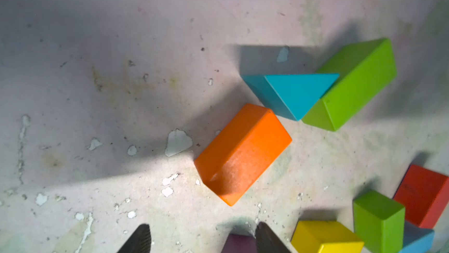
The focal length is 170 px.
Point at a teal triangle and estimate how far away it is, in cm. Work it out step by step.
Pixel: (298, 91)
Edge pixels: (290, 74), (291, 119)
Apparent size = sqrt((291 - 290)^2 + (119 - 74)^2) = 45 px
Real size ≈ 2.7 cm
Depth = focal length * real size / apparent size = 170 * 2.7 / 45 = 10.2 cm
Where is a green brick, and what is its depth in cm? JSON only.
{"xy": [355, 80], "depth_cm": 11.3}
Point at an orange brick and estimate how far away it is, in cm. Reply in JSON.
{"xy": [242, 153], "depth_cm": 10.6}
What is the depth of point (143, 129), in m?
0.12
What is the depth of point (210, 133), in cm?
12.9
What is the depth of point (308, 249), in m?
0.16
